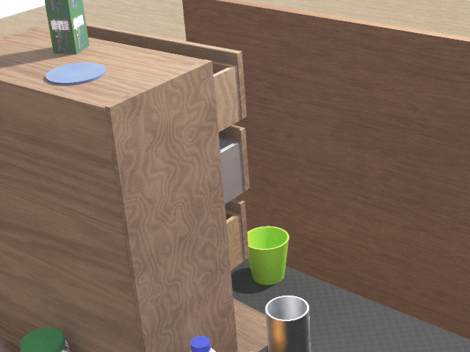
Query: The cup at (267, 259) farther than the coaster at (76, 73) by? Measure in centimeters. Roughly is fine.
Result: 39 centimeters
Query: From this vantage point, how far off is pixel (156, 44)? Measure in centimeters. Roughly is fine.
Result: 144 centimeters
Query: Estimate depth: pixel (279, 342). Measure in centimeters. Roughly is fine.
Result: 140 centimeters
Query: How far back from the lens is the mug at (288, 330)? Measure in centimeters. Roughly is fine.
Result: 138 centimeters
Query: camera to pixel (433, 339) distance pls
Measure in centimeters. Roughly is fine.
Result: 147 centimeters
